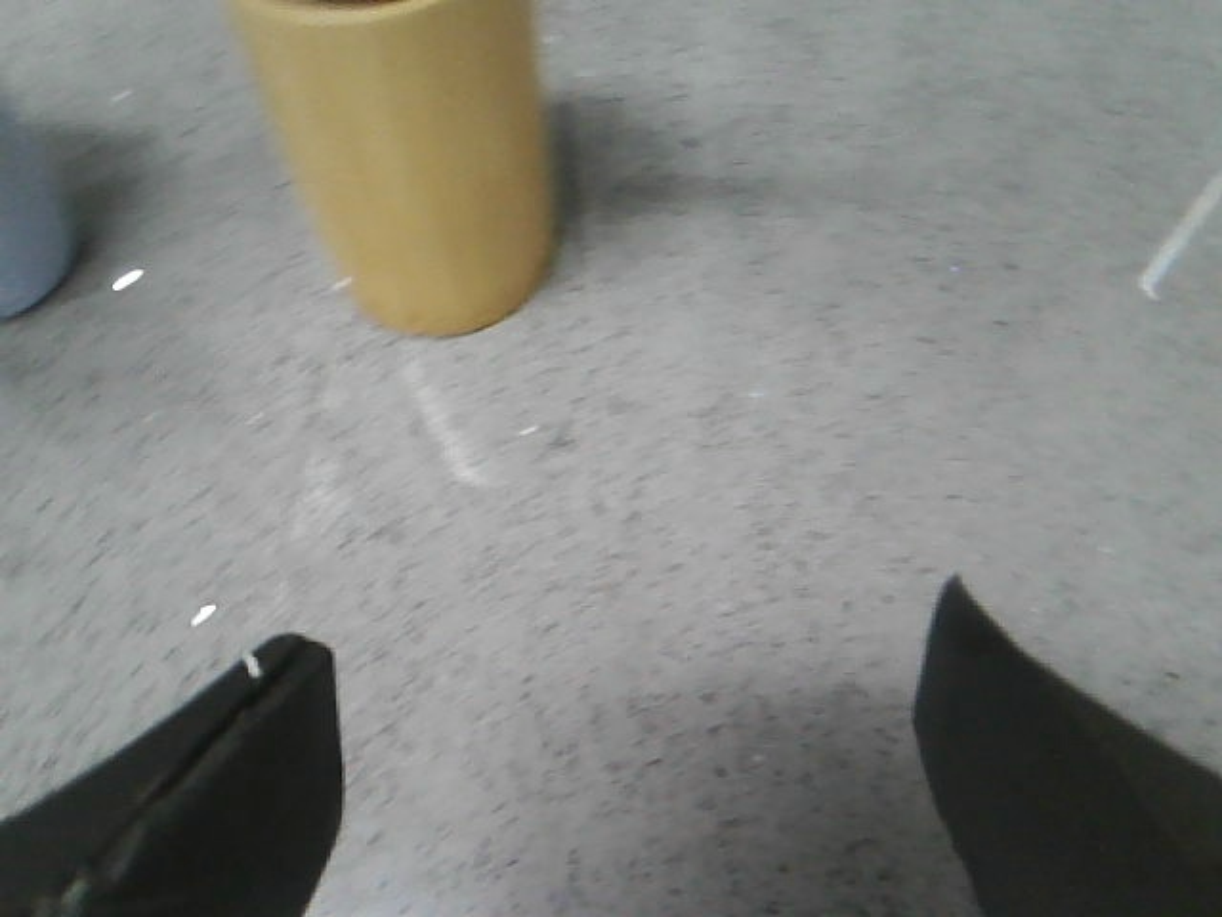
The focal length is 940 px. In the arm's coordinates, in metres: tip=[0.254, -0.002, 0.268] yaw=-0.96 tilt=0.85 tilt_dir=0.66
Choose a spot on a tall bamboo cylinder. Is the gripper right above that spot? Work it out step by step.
Tall bamboo cylinder: at (405, 109)
Where the gripper would land: (659, 830)
Error right in the image ≈ -0.056 m
Error up in the image ≈ 0.157 m
Image right, in the arm's axes = (cos(yaw), sin(yaw)) = (cos(-0.96), sin(-0.96)) = (0.574, -0.819)
Image up, in the arm's axes = (-sin(yaw), cos(yaw)) = (0.819, 0.574)
Move = error right × image right + error up × image up = -0.056 × (0.574, -0.819) + 0.157 × (0.819, 0.574) = (0.096, 0.136) m
New position = tip + move = (0.254, -0.002) + (0.096, 0.136) = (0.350, 0.134) m
Length of the move = √(0.096² + 0.136²) = 0.166 m
Lined up (within 0.02 m)? 0.166 ≥ 0.02, so no
